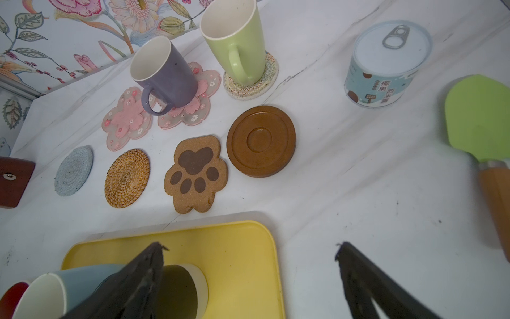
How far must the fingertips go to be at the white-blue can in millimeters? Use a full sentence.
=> From the end effector fingertips to the white-blue can it is 231 mm.
